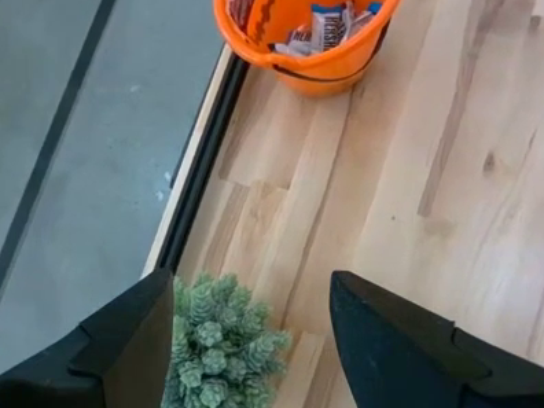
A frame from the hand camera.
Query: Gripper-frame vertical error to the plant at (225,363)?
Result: Down by 18.2 centimeters.
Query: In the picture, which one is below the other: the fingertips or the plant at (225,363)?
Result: The plant at (225,363).
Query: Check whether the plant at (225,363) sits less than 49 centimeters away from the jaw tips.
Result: Yep.
